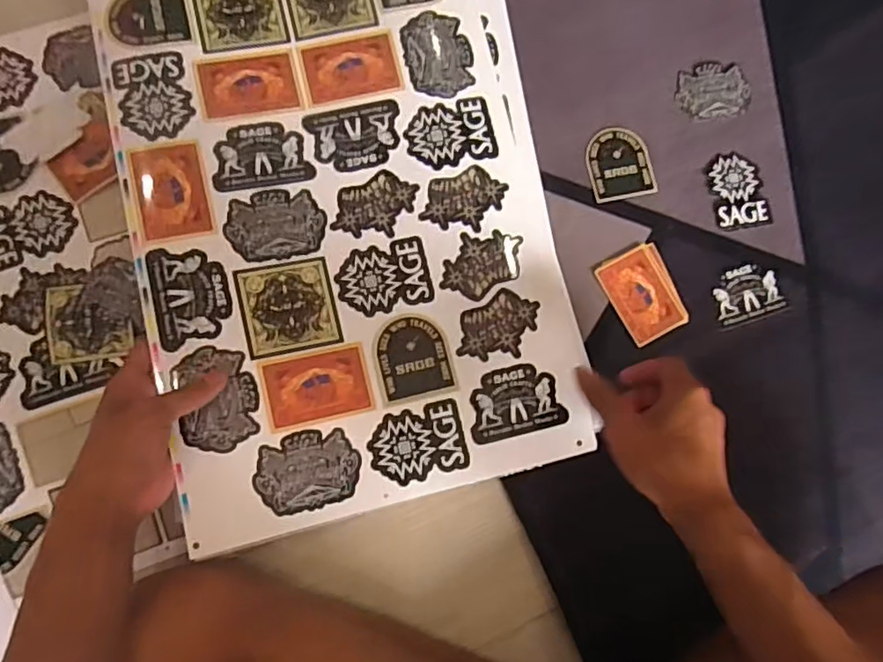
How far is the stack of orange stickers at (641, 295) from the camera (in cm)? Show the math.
Opposite edges: (620, 252), (665, 335)
Actual size ≈ 8.6 cm
Size in the image = √((665 − 620)² + (335 − 252)²) = 94 px
Focal length ≈ 590 px
Distance = focal length × actual size ÷ size in the image = 590 × 8.6 ÷ 94 = 54.0 cm
